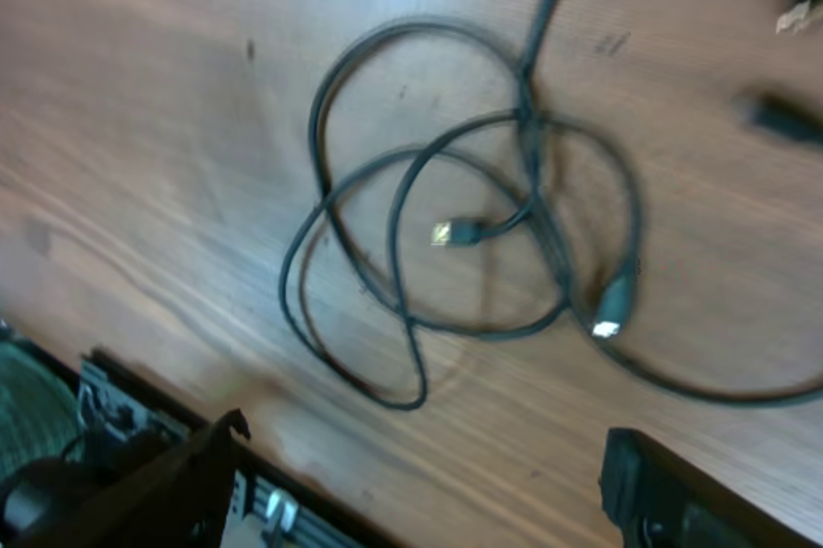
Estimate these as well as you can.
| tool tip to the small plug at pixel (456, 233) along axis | 216 millimeters |
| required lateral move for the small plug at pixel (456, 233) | right |
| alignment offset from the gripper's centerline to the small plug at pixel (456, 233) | right by 17 millimeters, down by 39 millimeters |
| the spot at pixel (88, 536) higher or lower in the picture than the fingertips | lower |
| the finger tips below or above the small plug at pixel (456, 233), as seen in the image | below |
